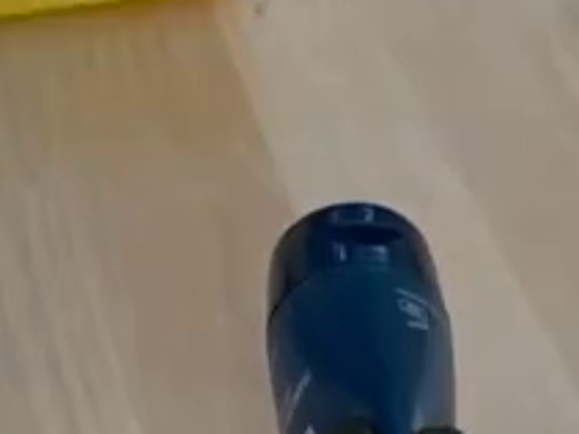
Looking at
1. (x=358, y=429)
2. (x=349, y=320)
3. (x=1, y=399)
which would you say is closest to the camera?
(x=358, y=429)

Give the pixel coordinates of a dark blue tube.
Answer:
[352,328]

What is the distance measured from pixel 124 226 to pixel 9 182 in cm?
3.2

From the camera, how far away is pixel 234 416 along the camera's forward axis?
0.588 feet

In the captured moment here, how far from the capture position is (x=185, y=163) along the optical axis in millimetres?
229

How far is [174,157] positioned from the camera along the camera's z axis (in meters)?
0.23

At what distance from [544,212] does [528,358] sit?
0.05 m

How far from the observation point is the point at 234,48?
0.26 meters

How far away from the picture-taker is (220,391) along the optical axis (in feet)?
0.60

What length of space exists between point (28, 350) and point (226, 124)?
0.275 feet

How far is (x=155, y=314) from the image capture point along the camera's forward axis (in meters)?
0.20

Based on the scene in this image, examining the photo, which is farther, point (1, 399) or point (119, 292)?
point (119, 292)

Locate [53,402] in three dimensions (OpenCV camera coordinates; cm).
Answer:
(-4.8, 3.8, 17.9)

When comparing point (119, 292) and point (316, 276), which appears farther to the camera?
point (119, 292)

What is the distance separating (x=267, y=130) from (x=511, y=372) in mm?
92

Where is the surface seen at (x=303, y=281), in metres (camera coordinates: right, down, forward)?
(0.002, 0.010, 0.133)

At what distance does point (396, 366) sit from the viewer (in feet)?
0.38

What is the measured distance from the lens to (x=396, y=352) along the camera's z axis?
11.8 cm
